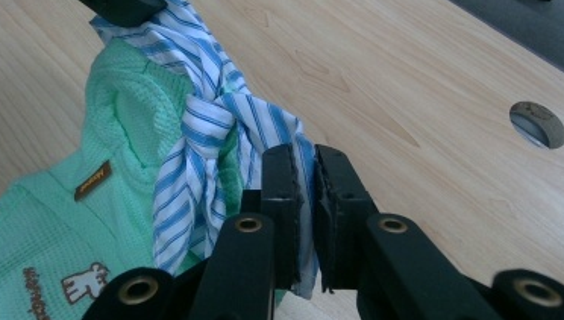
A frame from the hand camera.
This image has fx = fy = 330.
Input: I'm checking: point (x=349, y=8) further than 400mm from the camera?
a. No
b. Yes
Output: a
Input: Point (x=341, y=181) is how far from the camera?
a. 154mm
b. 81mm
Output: b
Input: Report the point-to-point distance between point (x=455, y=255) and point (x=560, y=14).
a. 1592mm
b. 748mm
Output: a
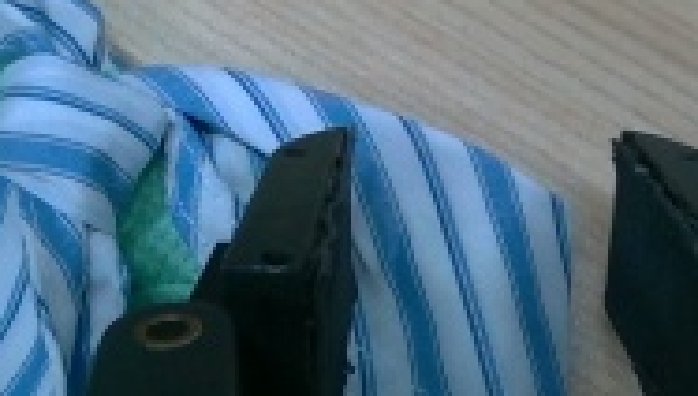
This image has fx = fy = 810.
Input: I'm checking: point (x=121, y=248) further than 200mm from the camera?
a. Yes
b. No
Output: b
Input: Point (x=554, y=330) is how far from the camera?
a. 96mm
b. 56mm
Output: a
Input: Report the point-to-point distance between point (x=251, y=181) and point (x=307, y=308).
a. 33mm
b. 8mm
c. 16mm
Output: a
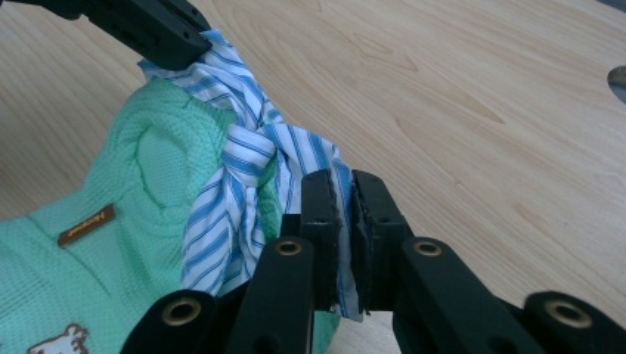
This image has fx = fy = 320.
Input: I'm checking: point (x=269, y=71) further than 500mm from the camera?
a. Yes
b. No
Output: b
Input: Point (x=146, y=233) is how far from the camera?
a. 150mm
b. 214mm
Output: a
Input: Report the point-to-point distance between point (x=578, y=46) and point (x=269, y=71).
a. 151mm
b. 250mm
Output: b
